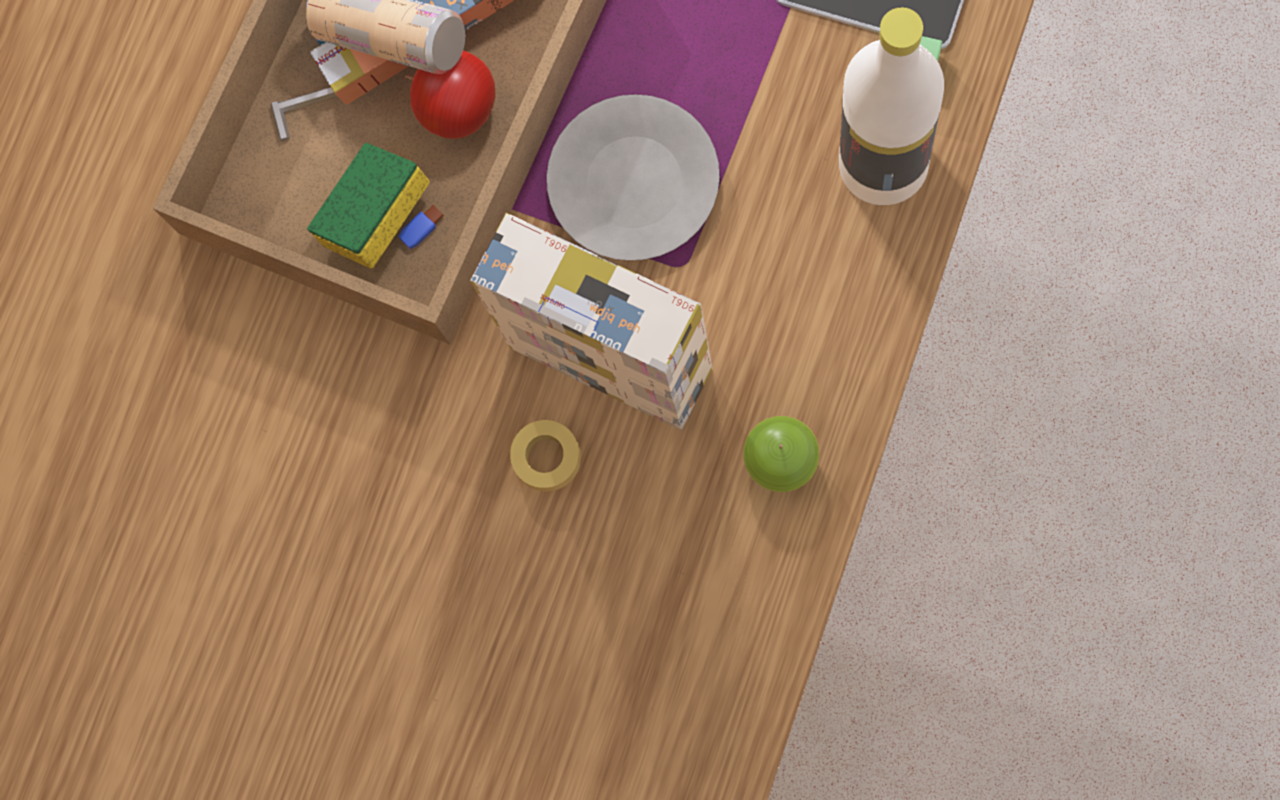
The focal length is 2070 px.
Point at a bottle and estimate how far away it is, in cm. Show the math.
Pixel: (890, 112)
Opposite edges: (843, 103), (939, 109)
Size in the image = √((939 - 843)² + (109 - 103)²) = 96 px
True size ≈ 7.2 cm
Distance from the camera = focal length · true size / size in the image = 2070 · 7.2 / 96 = 155.2 cm
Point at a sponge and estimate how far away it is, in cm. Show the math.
Pixel: (368, 205)
Opposite edges: (336, 252), (400, 157)
Size in the image = √((400 - 336)² + (252 - 157)²) = 115 px
True size ≈ 9.7 cm
Distance from the camera = focal length · true size / size in the image = 2070 · 9.7 / 115 = 174.6 cm
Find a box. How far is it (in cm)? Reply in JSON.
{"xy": [595, 320], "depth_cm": 152.0}
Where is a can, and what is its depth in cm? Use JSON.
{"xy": [391, 30], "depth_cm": 169.0}
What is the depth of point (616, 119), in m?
1.768
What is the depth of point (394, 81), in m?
1.799
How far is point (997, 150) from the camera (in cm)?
252.5
